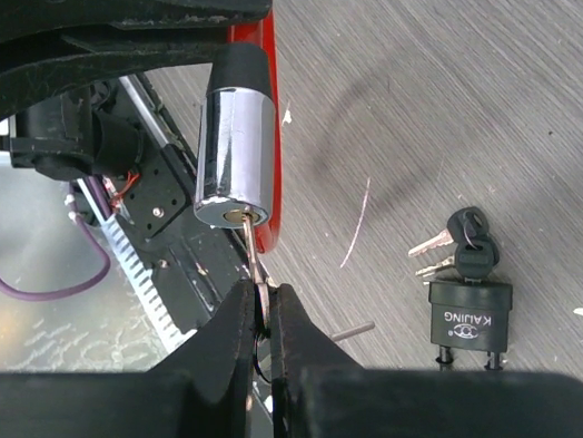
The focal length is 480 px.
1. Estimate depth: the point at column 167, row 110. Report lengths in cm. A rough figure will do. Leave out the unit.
50
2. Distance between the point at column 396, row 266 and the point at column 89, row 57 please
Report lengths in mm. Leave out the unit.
301
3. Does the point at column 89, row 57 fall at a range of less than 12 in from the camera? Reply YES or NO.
YES
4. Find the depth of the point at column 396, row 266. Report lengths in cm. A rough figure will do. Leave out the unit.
40
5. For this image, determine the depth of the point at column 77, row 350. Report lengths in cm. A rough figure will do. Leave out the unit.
54
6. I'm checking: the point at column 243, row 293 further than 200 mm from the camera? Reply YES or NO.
NO
